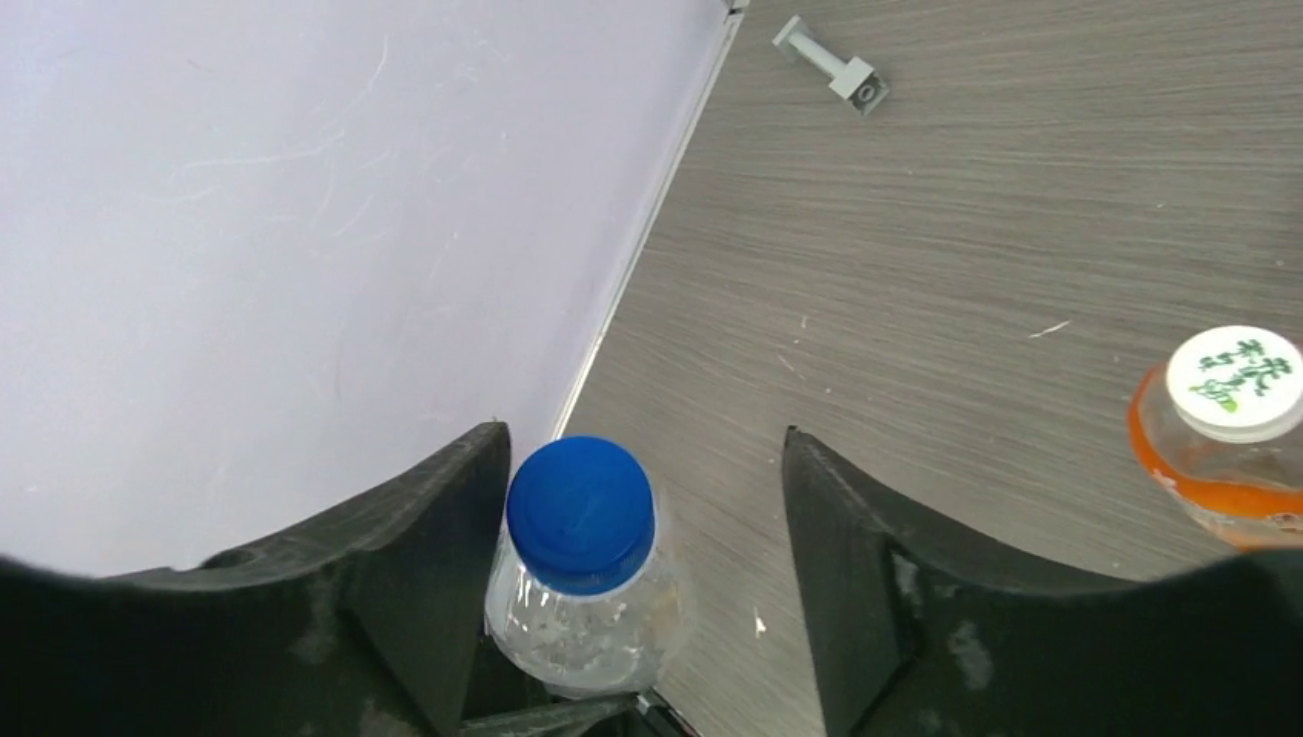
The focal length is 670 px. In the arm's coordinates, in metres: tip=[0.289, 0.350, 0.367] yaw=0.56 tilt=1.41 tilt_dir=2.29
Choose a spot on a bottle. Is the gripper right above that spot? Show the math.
Bottle: pixel (553, 564)
Where the gripper would land: (1070, 601)
Gap right in the picture ≈ 0.000 m
Gap up in the picture ≈ -0.028 m, ignoring height (the point only appears above the landing spot because of the viewpoint)
Picture right, in the arm's axes = (cos(yaw), sin(yaw)) = (cos(0.56), sin(0.56)) = (0.847, 0.531)
Picture up, in the arm's axes = (-sin(yaw), cos(yaw)) = (-0.531, 0.847)
Move = gap right × picture right + gap up × picture up = 0.000 × (0.847, 0.531) + (-0.028) × (-0.531, 0.847) = (0.015, -0.024) m
New position = tip + move = (0.289, 0.350) + (0.015, -0.024) = (0.304, 0.326) m
Distance to move = √(0.015² + (-0.024)²) = 0.028 m
Lined up (within 0.02 m)? 0.028 ≥ 0.02, so no
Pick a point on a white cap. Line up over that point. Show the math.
White cap: pixel (1237, 364)
Where the gripper would land: (1070, 601)
Gap right in the picture ≈ 0.105 m
Gap up in the picture ≈ 0.032 m
Picture right, in the arm's axes = (cos(yaw), sin(yaw)) = (cos(0.56), sin(0.56)) = (0.847, 0.531)
Picture up, in the arm's axes = (-sin(yaw), cos(yaw)) = (-0.531, 0.847)
Move = gap right × picture right + gap up × picture up = 0.105 × (0.847, 0.531) + 0.032 × (-0.531, 0.847) = (0.072, 0.083) m
New position = tip + move = (0.289, 0.350) + (0.072, 0.083) = (0.361, 0.433) m
Distance to move = √(0.072² + 0.083²) = 0.110 m
Lined up before the move (within 0.02 m)? 0.110 ≥ 0.02, so no
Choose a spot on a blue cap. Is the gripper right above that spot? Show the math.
Blue cap: pixel (581, 510)
Where the gripper would land: (1070, 601)
Gap right in the picture ≈ 0.004 m
Gap up in the picture ≈ -0.019 m, ignoring height (the point only appears above the landing spot because of the viewpoint)
Picture right, in the arm's axes = (cos(yaw), sin(yaw)) = (cos(0.56), sin(0.56)) = (0.847, 0.531)
Picture up, in the arm's axes = (-sin(yaw), cos(yaw)) = (-0.531, 0.847)
Move = gap right × picture right + gap up × picture up = 0.004 × (0.847, 0.531) + (-0.019) × (-0.531, 0.847) = (0.013, -0.014) m
New position = tip + move = (0.289, 0.350) + (0.013, -0.014) = (0.302, 0.336) m
Distance to move = √(0.013² + (-0.014)²) = 0.019 m
Lined up (within 0.02 m)? 0.019 < 0.02, so yes
